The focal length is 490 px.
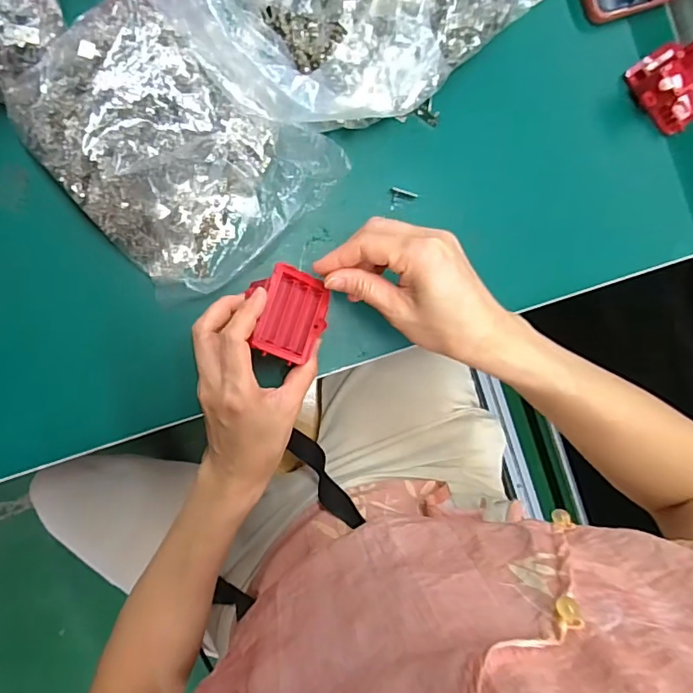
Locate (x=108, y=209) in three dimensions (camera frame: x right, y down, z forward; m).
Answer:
(-0.181, -0.103, 0.345)

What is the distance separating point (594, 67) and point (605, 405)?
293 mm

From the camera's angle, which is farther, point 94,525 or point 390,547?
point 94,525

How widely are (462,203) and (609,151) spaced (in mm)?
126

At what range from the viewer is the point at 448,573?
0.316 m

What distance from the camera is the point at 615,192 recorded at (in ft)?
1.569

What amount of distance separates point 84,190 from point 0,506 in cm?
97.9

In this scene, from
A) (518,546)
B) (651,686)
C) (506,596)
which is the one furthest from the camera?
(518,546)

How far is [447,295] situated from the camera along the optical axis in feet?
1.034

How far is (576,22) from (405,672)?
0.499 m

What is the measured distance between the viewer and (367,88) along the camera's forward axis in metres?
0.383

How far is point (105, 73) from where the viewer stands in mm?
320

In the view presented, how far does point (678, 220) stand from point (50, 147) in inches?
20.21

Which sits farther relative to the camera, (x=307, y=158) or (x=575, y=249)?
(x=575, y=249)

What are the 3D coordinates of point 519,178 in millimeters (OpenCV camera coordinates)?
(151, -154, 476)

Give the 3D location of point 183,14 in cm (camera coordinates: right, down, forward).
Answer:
(-10.8, -21.6, 30.1)

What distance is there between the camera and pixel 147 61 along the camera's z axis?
0.330m

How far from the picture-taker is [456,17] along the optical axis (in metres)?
0.378

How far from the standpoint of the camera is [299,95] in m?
0.317

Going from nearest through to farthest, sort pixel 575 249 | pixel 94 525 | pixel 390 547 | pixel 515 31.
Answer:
pixel 390 547 < pixel 515 31 < pixel 575 249 < pixel 94 525

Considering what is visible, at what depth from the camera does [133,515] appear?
1.917 feet

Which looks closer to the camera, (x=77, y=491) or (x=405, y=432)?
(x=405, y=432)

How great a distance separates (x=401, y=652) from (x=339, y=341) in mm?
219
